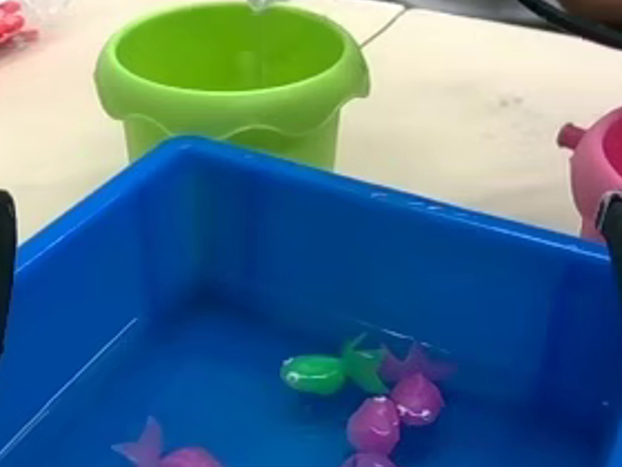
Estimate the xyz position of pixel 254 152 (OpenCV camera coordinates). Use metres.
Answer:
(-0.022, -0.030, 0.325)

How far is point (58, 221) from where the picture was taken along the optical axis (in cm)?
27.8

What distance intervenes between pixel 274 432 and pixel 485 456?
0.235ft

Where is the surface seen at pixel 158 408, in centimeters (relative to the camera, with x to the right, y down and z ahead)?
(-5.5, 6.2, 30.7)

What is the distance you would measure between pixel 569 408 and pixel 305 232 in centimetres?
11.0

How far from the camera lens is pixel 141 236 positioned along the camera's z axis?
30.8cm

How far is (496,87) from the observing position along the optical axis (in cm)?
55.8

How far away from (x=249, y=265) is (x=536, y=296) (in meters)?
0.11

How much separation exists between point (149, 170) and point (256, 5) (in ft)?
0.44

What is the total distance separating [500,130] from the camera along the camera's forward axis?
0.51 m

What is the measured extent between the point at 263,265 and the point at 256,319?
0.02 metres

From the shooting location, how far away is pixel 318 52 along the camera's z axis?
1.382 ft

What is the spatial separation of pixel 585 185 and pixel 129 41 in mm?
209

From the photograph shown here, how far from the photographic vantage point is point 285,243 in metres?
0.33

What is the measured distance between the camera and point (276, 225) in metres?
0.33

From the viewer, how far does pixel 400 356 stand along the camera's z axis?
31.5 cm

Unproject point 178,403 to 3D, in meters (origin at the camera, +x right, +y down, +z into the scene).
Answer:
(-0.048, 0.061, 0.309)

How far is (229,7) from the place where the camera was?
0.42m
